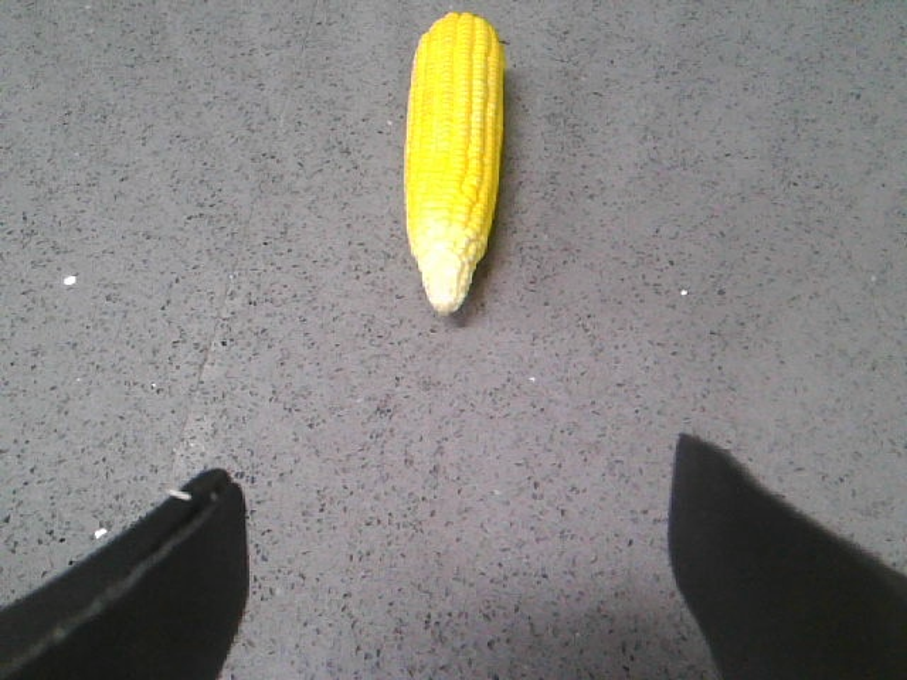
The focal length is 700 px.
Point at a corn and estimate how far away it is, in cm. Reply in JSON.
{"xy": [455, 119], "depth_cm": 33.9}
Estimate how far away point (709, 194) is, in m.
0.37
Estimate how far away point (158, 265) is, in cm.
34.7
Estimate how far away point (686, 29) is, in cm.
44.7
